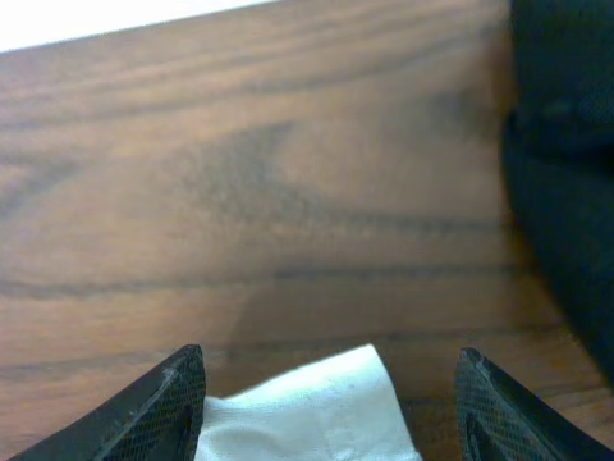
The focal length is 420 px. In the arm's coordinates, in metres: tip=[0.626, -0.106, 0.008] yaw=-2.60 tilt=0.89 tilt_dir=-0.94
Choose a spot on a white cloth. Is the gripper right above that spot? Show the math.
White cloth: pixel (321, 415)
Where the gripper would land: (334, 386)
Error right in the image ≈ -0.003 m
Error up in the image ≈ -0.007 m
Image right, in the arm's axes = (cos(yaw), sin(yaw)) = (cos(-2.60), sin(-2.60)) = (-0.857, -0.516)
Image up, in the arm's axes = (-sin(yaw), cos(yaw)) = (0.516, -0.857)
Move = error right · image right + error up · image up = -0.003 · (-0.857, -0.516) + (-0.007) · (0.516, -0.857) = (-0.001, 0.008) m
New position = tip + move = (0.626, -0.106) + (-0.001, 0.008) = (0.625, -0.098) m
Distance to move = √((-0.001)² + 0.008²) = 0.008 m
Lined up (within 0.02 m)? 0.008 < 0.02, so yes
